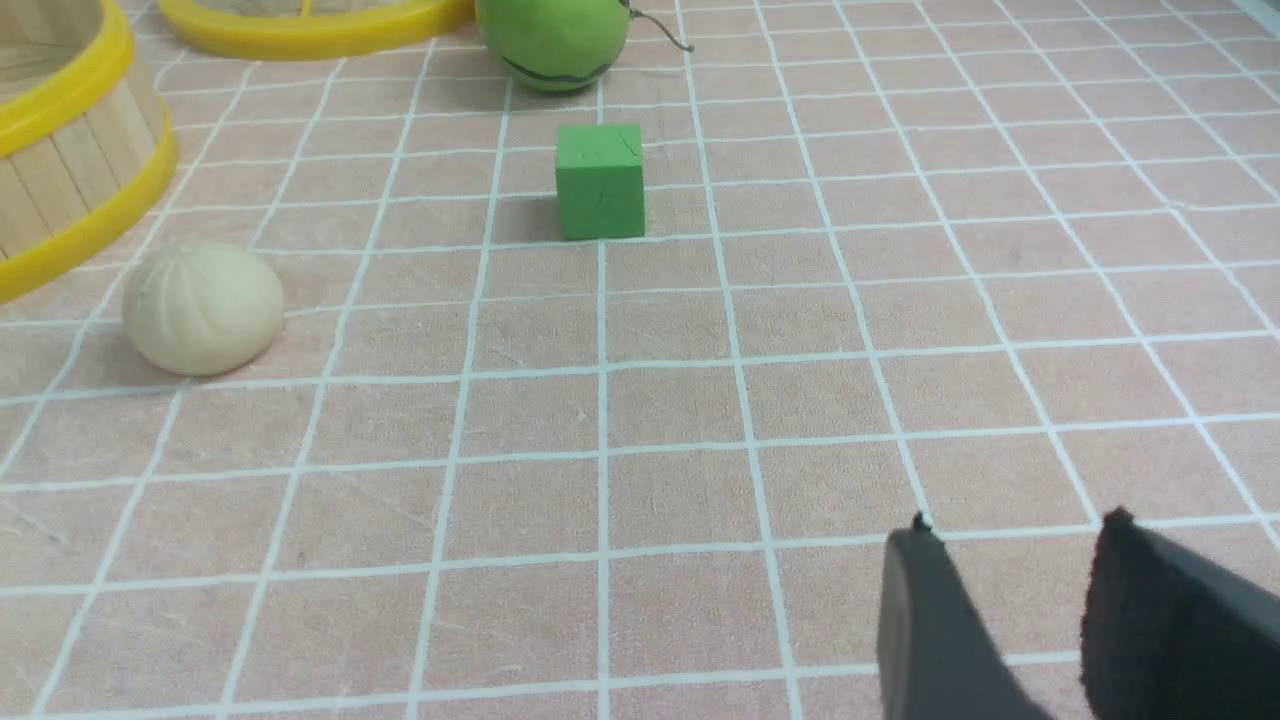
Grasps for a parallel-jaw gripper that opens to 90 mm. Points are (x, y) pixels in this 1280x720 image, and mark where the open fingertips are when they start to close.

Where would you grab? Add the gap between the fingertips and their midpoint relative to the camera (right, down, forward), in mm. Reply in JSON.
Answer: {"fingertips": [[140, 394], [289, 276]], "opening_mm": 71, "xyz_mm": [-159, -16, 330]}

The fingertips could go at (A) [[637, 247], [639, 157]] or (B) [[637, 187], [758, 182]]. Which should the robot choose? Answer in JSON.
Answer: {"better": "A", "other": "finger_hits_object"}

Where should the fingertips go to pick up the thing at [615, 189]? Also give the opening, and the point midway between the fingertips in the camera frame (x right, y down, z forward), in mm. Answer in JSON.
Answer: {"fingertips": [[539, 204], [670, 197]], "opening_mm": 55, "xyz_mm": [-23, -74, 384]}

